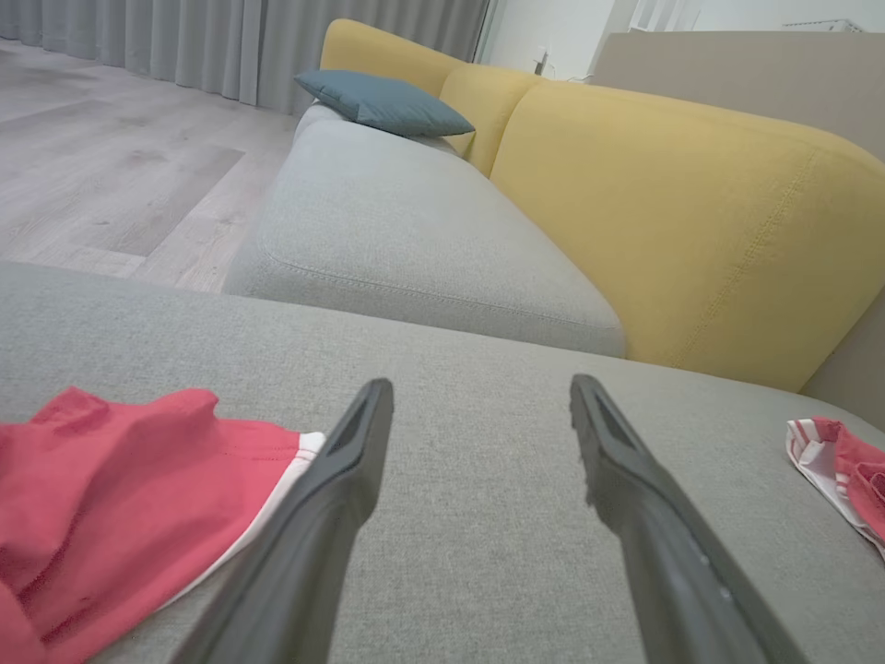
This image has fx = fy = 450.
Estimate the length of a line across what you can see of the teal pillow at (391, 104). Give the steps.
True size: about 65.0 cm
Edges: (295, 77), (473, 128)
Apparent size = sqrt((473 - 295)^2 + (128 - 77)^2) = 185 px
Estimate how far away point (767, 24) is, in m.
1.257
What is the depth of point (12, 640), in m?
0.111
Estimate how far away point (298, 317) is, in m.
0.356
